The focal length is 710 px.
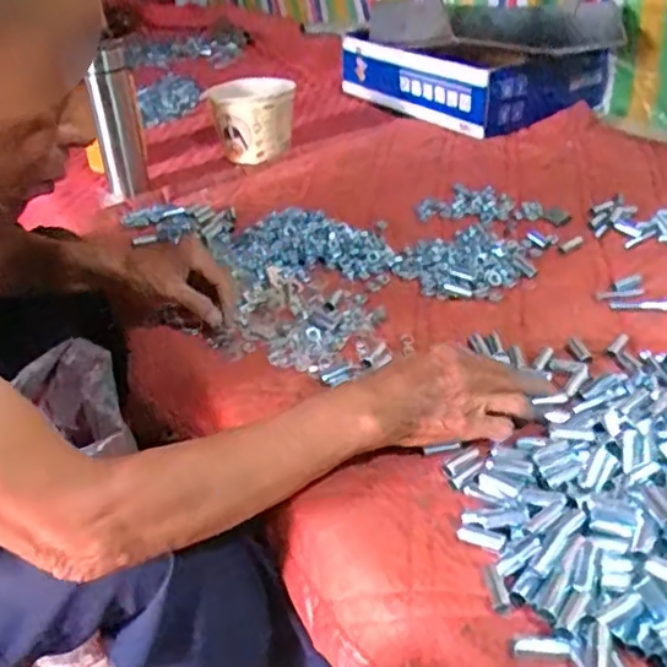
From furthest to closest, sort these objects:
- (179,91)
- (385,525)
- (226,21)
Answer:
1. (226,21)
2. (179,91)
3. (385,525)

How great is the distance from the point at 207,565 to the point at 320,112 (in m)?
1.001

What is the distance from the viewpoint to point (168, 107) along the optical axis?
167.1 cm

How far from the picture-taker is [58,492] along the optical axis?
0.443m

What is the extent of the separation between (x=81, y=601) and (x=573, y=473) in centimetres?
39.2

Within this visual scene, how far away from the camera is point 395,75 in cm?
134.8

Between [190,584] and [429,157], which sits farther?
[429,157]

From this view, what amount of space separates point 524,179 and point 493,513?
682 mm

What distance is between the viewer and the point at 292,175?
43.31 inches

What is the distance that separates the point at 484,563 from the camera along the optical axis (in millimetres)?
512

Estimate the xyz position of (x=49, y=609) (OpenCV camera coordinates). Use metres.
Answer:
(-0.219, 0.213, 0.535)

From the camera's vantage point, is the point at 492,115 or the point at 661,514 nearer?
the point at 661,514

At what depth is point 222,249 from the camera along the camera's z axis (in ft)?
3.003

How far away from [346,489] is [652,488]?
0.737 ft

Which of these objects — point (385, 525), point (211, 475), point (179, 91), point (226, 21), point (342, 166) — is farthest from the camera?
point (226, 21)

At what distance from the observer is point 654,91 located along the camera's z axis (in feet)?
4.049

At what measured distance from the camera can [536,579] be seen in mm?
481

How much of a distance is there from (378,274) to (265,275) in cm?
13.6

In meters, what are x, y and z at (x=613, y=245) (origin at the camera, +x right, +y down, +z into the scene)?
(0.343, -0.107, 0.883)

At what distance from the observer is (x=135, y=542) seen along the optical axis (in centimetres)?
46.4

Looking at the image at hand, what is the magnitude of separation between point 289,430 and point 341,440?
0.133ft

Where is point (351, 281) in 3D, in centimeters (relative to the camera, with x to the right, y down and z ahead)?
(2.1, -6.2, 84.8)

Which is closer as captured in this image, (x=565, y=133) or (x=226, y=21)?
(x=565, y=133)
